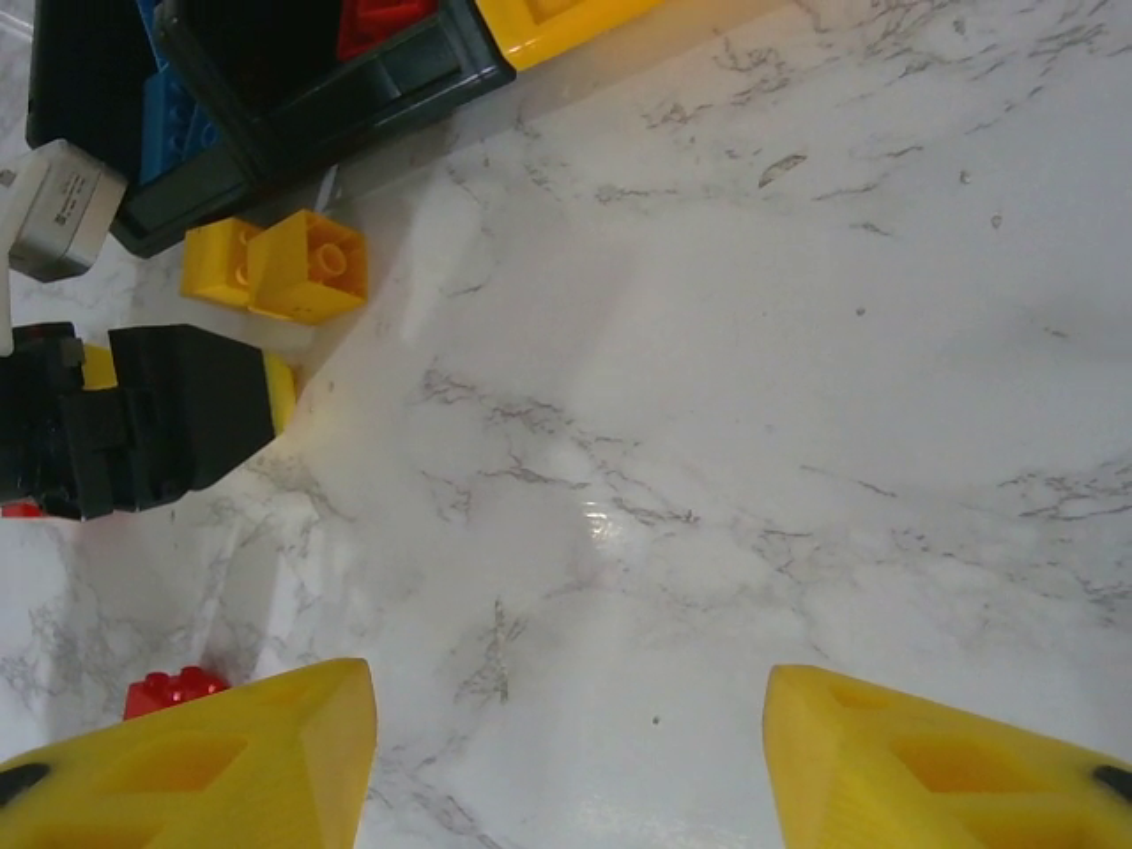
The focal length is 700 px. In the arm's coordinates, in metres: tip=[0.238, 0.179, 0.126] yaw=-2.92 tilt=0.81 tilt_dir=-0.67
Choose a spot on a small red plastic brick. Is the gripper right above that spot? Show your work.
Small red plastic brick: pixel (168, 687)
Going straight down, the gripper lands at: (803, 624)
Offset right in the picture ≈ -0.269 m
Offset up in the picture ≈ -0.042 m
Picture right, in the arm's axes = (cos(yaw), sin(yaw)) = (cos(-2.92), sin(-2.92)) = (-0.976, -0.220)
Picture up, in the arm's axes = (-sin(yaw), cos(yaw)) = (0.220, -0.976)
Move = offset right × picture right + offset up × picture up = -0.269 × (-0.976, -0.220) + (-0.042) × (0.220, -0.976) = (0.253, 0.100) m
Goal = tip + move = (0.238, 0.179) + (0.253, 0.100) = (0.491, 0.279) m
Length of the move = √(0.253² + 0.100²) = 0.272 m
Lined up (within 0.02 m)? 0.272 ≥ 0.02, so no
